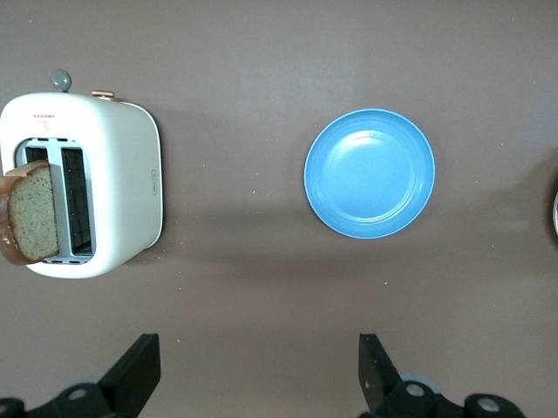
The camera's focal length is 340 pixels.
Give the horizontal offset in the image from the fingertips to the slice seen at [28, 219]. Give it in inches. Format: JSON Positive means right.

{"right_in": -10}

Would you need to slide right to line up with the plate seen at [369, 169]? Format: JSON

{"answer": true}

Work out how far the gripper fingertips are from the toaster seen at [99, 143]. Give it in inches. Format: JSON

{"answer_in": 13}

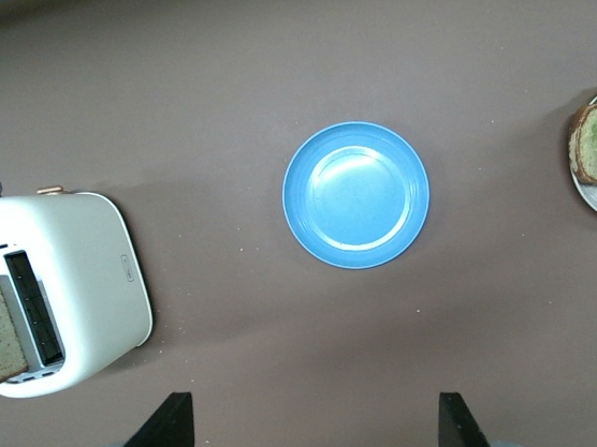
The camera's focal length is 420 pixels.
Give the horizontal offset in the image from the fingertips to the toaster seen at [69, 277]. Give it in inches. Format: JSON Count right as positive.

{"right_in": -12}

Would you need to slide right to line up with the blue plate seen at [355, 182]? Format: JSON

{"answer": true}

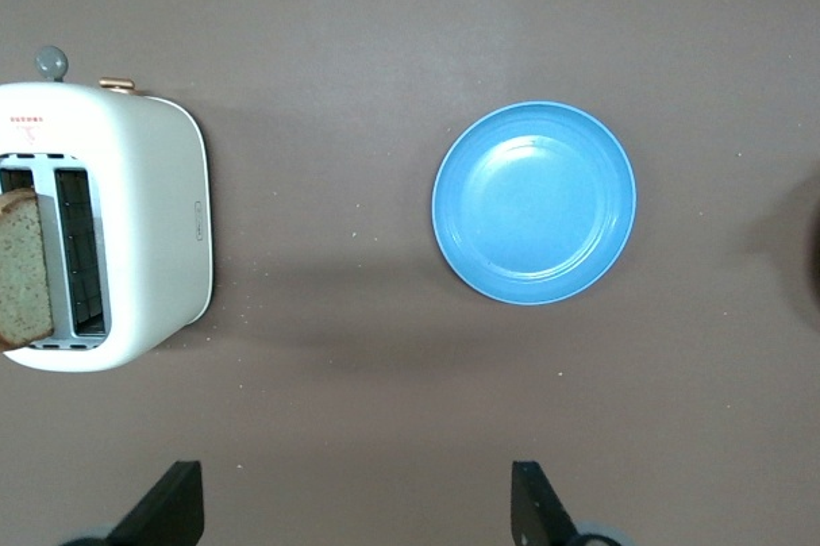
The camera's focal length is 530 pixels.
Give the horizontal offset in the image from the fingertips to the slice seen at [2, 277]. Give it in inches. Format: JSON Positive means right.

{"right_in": -10}

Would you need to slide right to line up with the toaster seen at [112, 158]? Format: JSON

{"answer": false}

